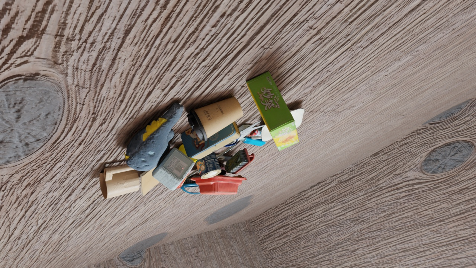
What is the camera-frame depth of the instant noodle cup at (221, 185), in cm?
136.8
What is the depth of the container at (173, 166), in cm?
101.6
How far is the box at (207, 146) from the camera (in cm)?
101.3
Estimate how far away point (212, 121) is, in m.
0.869
